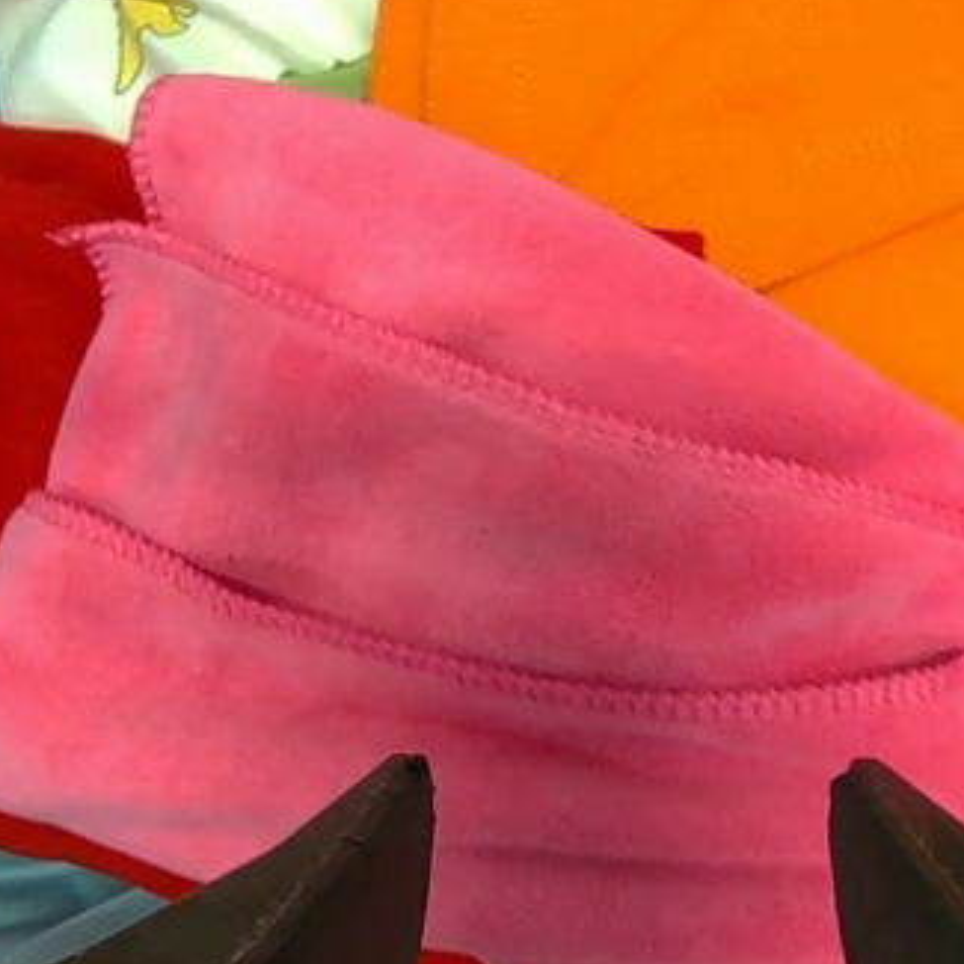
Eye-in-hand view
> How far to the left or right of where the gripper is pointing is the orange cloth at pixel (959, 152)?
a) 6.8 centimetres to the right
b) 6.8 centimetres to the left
a) 6.8 centimetres to the right
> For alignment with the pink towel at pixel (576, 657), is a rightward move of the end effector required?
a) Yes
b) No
b) No
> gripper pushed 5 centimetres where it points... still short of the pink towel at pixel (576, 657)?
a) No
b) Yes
b) Yes
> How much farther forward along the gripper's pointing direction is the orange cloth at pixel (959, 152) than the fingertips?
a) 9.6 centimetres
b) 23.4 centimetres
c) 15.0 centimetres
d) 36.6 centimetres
c) 15.0 centimetres
